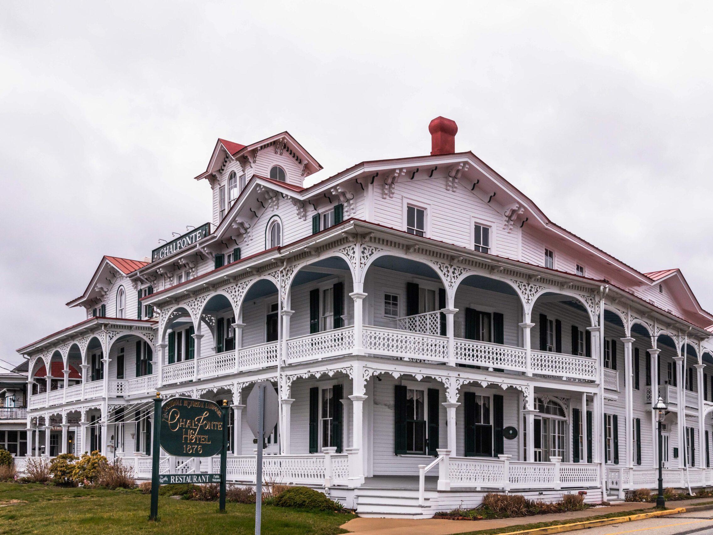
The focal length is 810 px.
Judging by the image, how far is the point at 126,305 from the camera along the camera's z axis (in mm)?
43980

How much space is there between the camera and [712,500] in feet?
98.9

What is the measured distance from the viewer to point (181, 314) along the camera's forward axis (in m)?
34.5

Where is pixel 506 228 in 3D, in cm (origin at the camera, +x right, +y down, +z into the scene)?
(570, -148, 3058)

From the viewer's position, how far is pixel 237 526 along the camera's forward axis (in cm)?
1642

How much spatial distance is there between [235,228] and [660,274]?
74.4ft

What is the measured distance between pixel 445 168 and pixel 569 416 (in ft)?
37.7

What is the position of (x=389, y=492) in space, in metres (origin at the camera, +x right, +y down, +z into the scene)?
(0.86, 5.85, 20.96)

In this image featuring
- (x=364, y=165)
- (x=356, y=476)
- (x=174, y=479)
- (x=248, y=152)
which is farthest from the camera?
(x=248, y=152)

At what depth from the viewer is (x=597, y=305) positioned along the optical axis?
94.7 ft

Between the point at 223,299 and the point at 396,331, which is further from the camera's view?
the point at 223,299

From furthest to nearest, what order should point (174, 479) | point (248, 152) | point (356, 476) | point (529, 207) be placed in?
1. point (248, 152)
2. point (529, 207)
3. point (356, 476)
4. point (174, 479)

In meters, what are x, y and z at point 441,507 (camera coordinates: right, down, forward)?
(2.20, 6.23, 20.91)

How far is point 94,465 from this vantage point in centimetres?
3093

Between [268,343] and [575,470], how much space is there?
10.7 meters

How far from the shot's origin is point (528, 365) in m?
26.3

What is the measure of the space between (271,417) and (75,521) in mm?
7369

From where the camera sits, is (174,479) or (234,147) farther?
(234,147)

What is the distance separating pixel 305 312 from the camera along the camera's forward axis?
1127 inches

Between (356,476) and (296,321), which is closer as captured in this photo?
(356,476)

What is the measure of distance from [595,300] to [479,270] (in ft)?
19.3

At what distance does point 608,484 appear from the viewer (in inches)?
1106

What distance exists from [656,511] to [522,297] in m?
7.68
